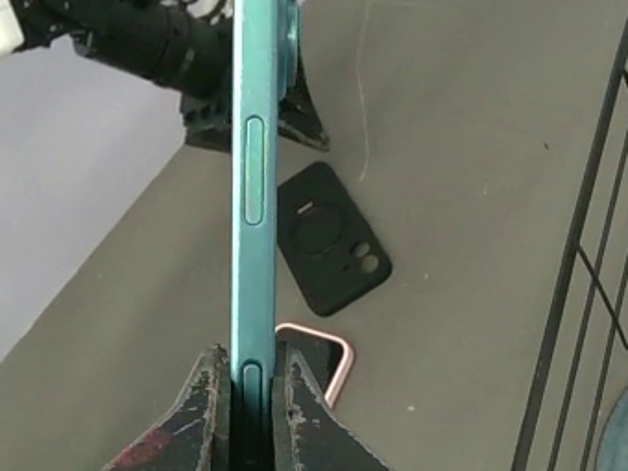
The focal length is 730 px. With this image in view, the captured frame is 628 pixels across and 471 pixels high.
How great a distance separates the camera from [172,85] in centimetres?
55.2

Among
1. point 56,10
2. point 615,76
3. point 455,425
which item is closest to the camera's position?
point 615,76

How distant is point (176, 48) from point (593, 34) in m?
0.351

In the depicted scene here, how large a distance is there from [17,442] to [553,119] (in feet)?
1.832

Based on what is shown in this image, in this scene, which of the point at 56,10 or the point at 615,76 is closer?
the point at 615,76

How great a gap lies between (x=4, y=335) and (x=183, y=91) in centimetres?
40.3

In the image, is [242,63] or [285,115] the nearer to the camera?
[242,63]

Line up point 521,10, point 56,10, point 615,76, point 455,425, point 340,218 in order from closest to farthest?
point 615,76 → point 56,10 → point 455,425 → point 340,218 → point 521,10

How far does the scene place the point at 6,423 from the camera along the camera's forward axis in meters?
0.683

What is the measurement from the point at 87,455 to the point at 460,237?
0.369m

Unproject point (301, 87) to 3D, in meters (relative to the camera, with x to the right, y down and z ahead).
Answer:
(-0.010, -0.118, 0.587)

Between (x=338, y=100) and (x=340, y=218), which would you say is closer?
(x=340, y=218)

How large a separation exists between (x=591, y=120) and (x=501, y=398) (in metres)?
0.236

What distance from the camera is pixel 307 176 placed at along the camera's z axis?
671 mm

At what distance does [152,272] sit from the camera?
707mm

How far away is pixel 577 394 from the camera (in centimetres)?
46.8

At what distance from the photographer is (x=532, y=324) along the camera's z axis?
0.507 metres

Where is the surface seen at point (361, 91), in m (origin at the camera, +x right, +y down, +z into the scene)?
(0.045, -0.139, 0.714)

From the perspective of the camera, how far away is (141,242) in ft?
2.424

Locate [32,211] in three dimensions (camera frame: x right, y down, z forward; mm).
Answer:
(-301, -26, 759)

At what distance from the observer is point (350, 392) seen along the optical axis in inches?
21.22

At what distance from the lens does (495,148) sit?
1.986 ft

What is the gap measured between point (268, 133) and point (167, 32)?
0.437 metres
